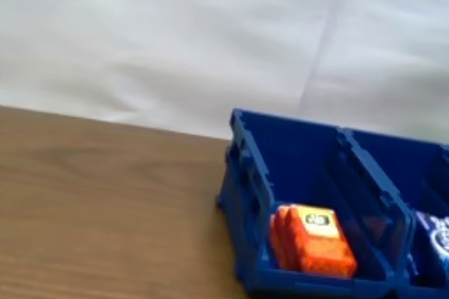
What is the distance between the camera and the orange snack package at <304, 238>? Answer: 39.3 centimeters
